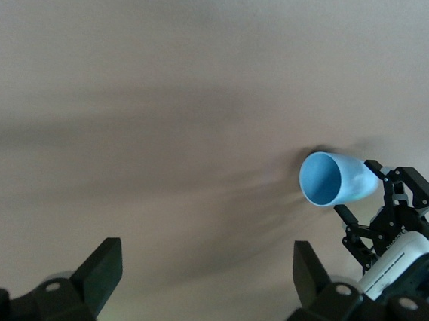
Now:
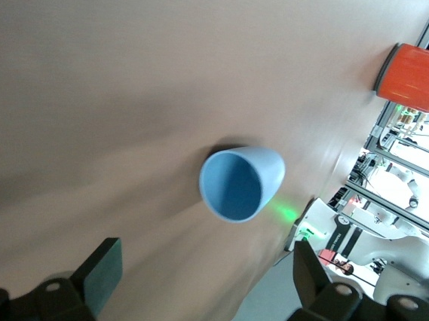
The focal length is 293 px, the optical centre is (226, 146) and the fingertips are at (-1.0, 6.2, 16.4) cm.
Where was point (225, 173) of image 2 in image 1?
[323, 172]
